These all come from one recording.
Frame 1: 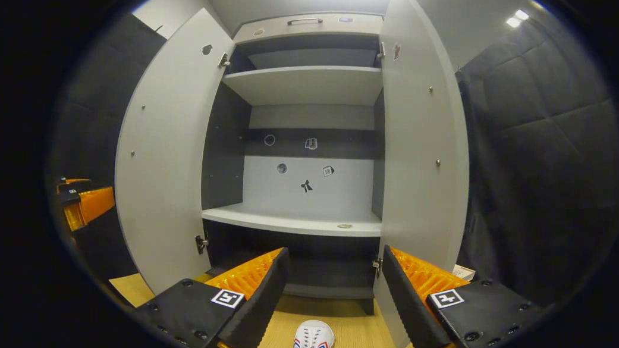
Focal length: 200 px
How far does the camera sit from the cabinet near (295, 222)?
45.9 cm
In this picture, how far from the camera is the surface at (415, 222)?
21.2 cm
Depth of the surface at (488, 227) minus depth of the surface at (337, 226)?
17.5 cm
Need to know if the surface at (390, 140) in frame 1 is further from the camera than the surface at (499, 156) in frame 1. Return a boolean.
false
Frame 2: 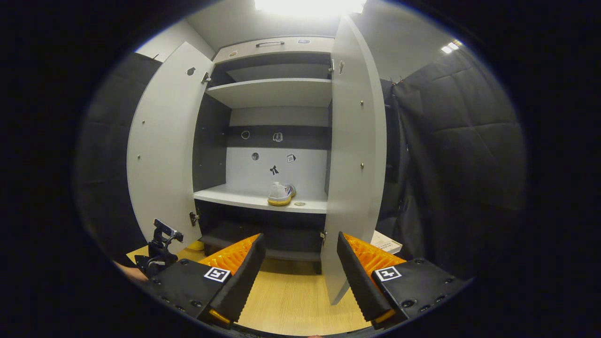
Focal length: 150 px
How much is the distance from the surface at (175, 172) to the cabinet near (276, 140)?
46.1 cm
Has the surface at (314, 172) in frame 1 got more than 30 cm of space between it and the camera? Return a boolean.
true
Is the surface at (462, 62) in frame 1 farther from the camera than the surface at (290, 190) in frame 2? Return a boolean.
true
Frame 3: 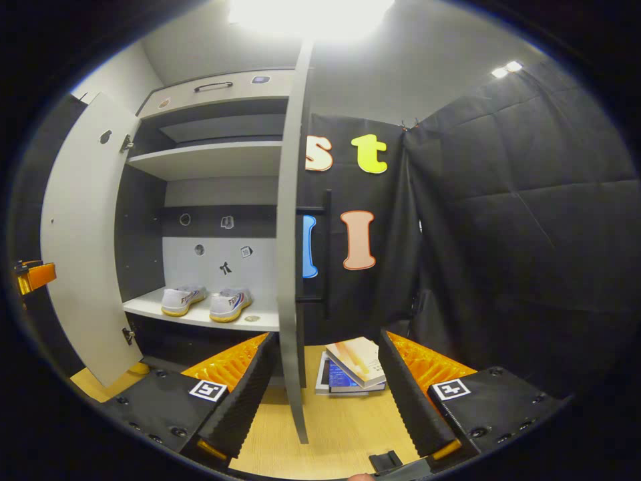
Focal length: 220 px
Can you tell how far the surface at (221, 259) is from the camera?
66.4 cm
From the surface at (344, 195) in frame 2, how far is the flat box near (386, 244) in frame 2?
54.9 cm
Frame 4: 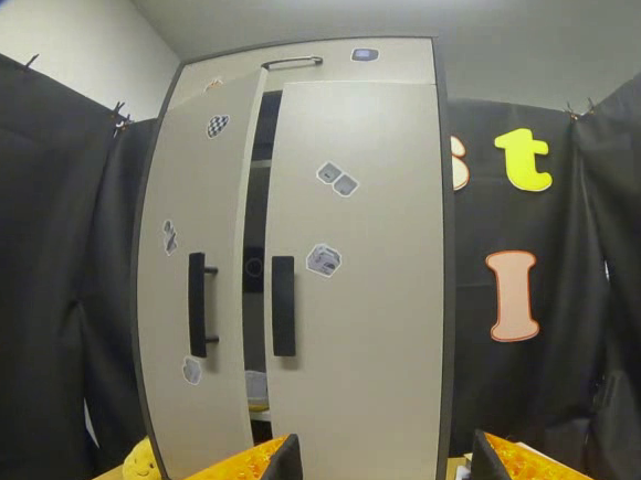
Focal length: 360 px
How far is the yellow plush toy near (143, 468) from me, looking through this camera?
51.7 cm
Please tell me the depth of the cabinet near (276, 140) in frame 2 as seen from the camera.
67.4 cm
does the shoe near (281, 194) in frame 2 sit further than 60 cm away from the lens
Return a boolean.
false
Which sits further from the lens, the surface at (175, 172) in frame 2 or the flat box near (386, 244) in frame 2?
the flat box near (386, 244) in frame 2
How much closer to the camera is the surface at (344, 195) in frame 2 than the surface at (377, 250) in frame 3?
77.7 cm
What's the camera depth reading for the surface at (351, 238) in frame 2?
12.8 cm
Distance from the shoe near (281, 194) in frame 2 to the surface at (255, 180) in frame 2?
31.3 cm
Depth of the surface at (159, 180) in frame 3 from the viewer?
56.2 cm
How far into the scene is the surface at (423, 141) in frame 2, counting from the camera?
70.8 cm
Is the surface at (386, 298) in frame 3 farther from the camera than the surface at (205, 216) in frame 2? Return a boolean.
true
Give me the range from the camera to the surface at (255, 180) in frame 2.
69.3 cm
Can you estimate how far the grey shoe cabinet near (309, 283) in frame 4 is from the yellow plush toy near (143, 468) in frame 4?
58.8 cm
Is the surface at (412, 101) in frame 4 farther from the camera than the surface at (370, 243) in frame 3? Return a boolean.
false
